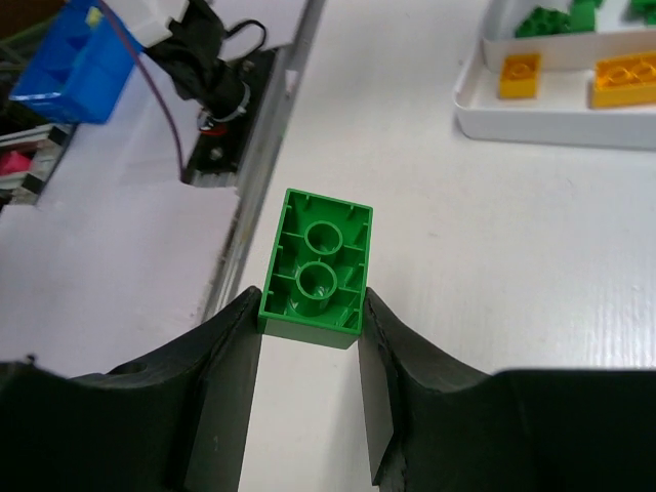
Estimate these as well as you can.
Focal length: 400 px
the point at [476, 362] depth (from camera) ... 0.30 meters
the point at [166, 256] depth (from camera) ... 0.51 meters
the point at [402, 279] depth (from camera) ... 0.36 meters
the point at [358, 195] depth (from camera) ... 0.41 meters
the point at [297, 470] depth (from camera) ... 0.33 meters
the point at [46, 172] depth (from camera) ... 0.76 meters
